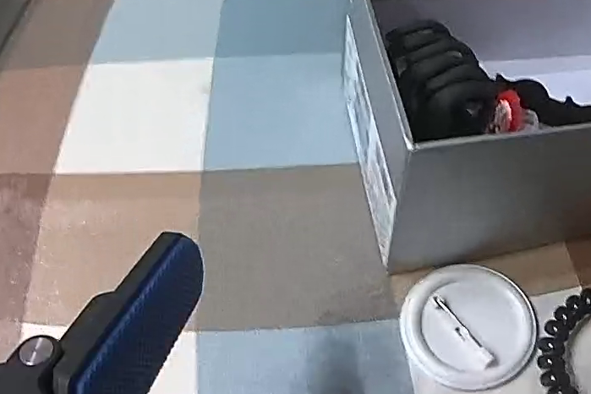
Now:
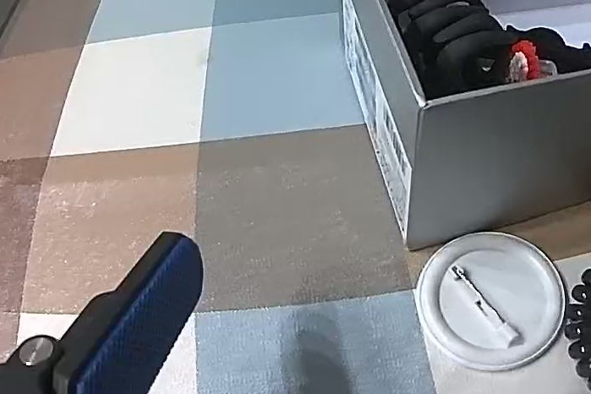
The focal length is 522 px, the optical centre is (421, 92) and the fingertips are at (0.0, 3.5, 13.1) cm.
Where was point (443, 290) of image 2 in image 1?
[425, 316]
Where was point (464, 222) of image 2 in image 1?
[445, 254]
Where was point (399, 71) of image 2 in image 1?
[392, 114]
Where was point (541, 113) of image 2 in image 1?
[522, 161]
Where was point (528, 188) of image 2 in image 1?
[507, 228]
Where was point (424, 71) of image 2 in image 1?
[415, 115]
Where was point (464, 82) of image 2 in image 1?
[451, 126]
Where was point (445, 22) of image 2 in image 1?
[439, 70]
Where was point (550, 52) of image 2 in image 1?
[534, 103]
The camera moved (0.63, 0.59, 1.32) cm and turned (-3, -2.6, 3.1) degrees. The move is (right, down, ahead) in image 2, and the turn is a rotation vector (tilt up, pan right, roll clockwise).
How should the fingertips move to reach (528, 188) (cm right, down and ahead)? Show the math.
In image 1: (507, 228)
Lens distortion: small
Corrected for the turn = (507, 228) rotated by (3, 2.6, -3.1) degrees = (537, 195)
Parallax in x = 537 - 528 = 9 px, too small to triangulate
Estimated depth ≈ 14.3 cm
Right of the camera = (x - centre x) * depth / focal length = (528 - 421) * 14.3 / 522 = 2.9 cm
Down from the camera = (y - centre y) * depth / focal length = (188 - 92) * 14.3 / 522 = 2.6 cm
From the fingertips = (right, down, depth) - fingertips = (2.9, 2.6, 14.3) - (0.0, 3.5, 13.1) = (2.9, -0.9, 1.2) cm
Between the fingers? maybe
